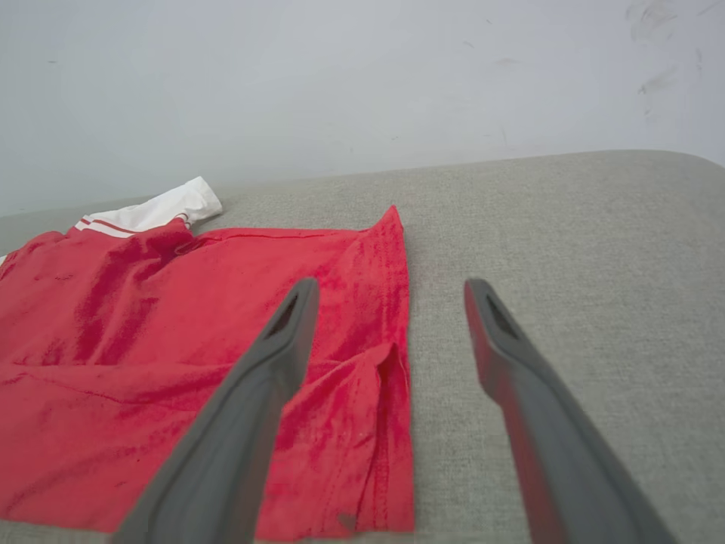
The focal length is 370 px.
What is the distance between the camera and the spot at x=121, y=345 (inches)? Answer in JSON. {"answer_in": 9.8}
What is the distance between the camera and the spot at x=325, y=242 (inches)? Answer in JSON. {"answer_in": 12.0}
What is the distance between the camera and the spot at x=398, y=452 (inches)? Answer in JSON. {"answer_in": 6.6}
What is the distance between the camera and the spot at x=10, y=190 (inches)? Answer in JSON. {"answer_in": 27.6}
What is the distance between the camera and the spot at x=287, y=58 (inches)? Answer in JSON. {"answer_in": 20.0}
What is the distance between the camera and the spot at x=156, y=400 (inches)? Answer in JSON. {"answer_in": 8.0}
